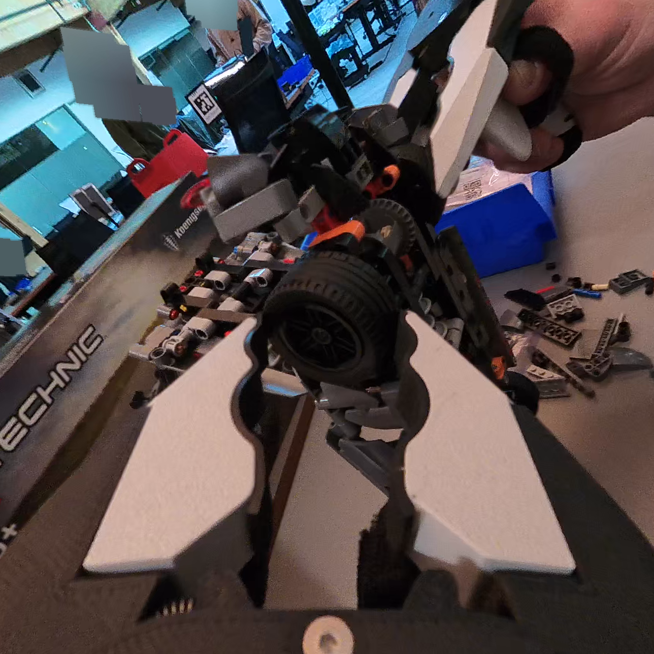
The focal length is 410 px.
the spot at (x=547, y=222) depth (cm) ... 40.2
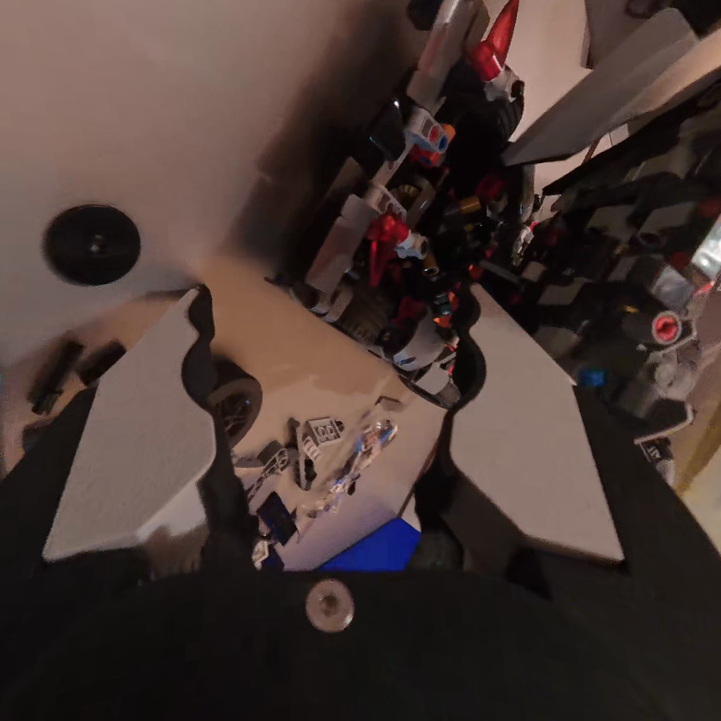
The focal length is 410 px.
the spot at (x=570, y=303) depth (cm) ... 12.5
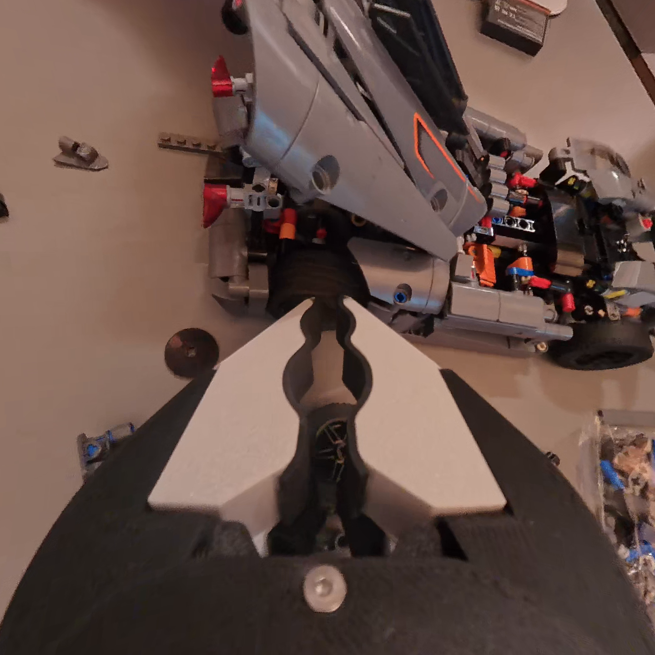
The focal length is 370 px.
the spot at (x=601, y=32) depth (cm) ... 33.7
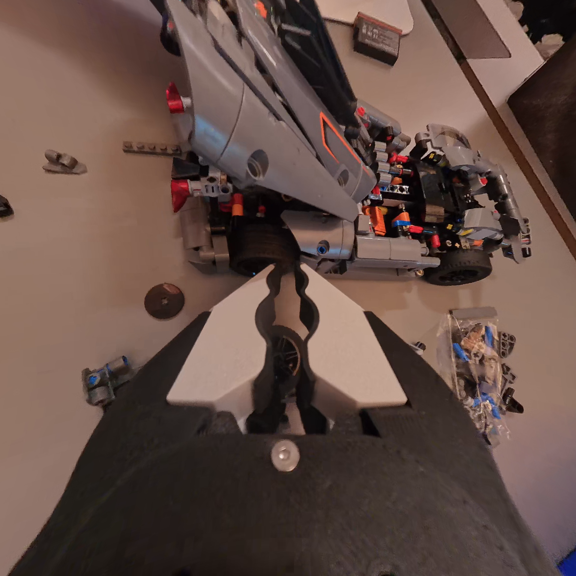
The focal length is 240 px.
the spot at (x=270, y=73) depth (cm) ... 9.0
